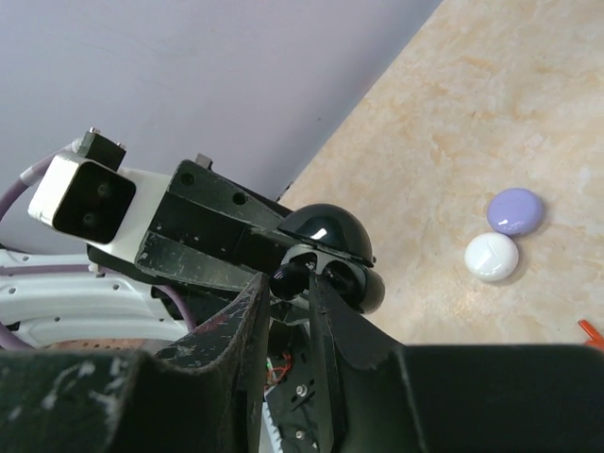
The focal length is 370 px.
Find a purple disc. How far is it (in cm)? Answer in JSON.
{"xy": [514, 212], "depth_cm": 35.5}
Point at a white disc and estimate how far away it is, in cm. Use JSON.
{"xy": [492, 254], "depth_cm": 35.5}
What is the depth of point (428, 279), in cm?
41.5
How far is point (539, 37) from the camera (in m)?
0.433
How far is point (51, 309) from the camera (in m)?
0.363
